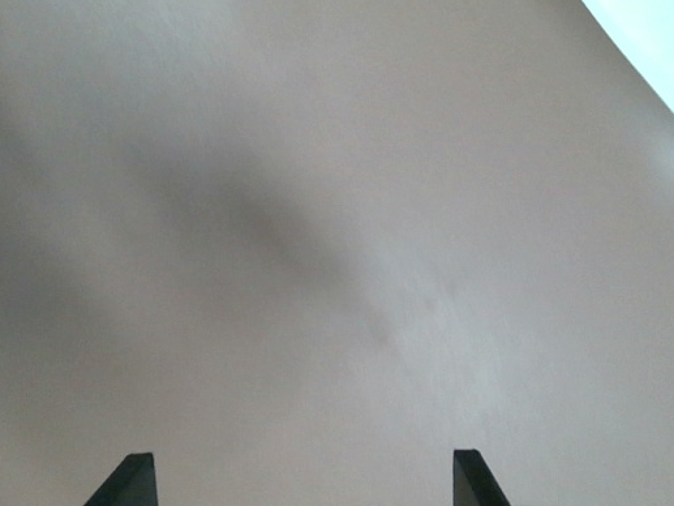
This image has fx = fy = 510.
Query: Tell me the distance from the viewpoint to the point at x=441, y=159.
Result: 38.9 centimetres or so.
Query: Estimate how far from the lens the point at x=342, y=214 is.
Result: 39.1 centimetres or so.
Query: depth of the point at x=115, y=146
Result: Estimated at 39.3 centimetres.
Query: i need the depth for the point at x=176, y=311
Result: Roughly 39.3 centimetres.
